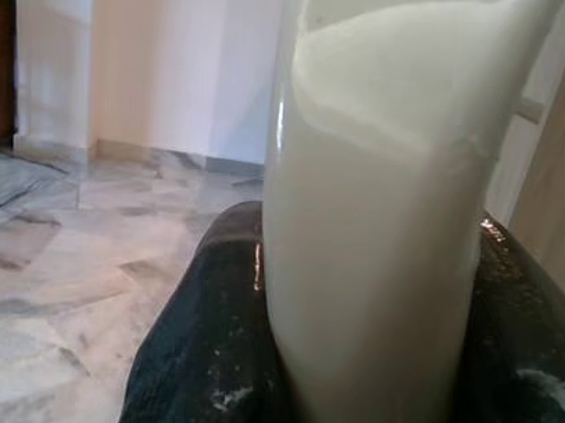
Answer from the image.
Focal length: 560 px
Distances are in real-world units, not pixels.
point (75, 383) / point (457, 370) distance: 1.25 m.
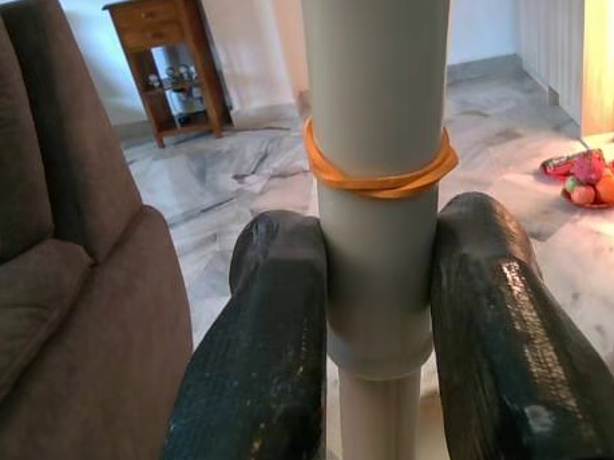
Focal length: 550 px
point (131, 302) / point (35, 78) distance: 0.36 m.
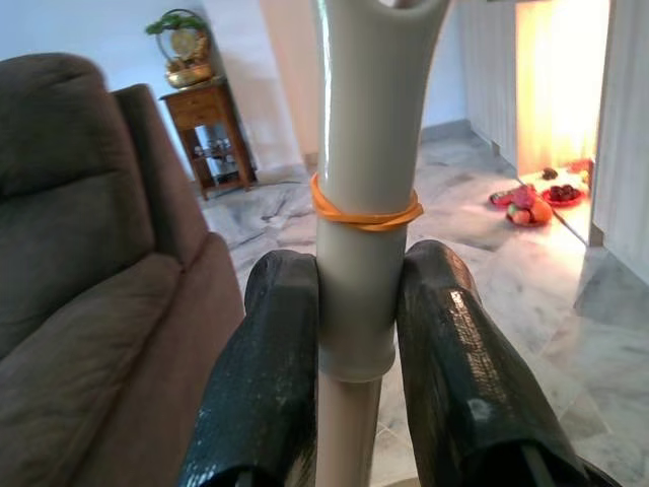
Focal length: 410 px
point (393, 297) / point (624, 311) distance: 1.27 m.
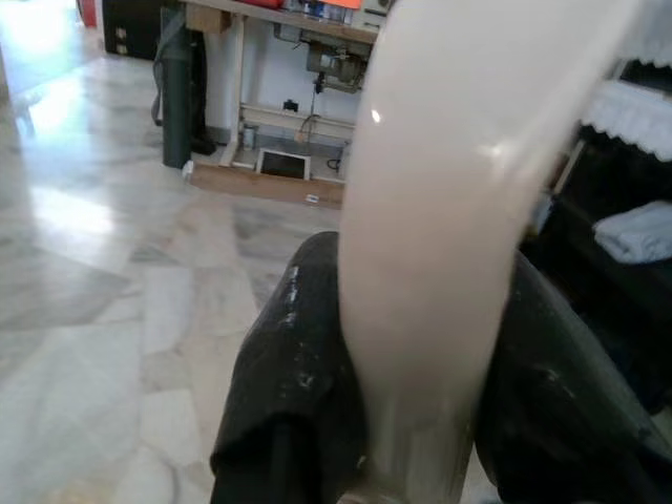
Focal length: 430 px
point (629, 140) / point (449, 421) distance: 1.34 m.
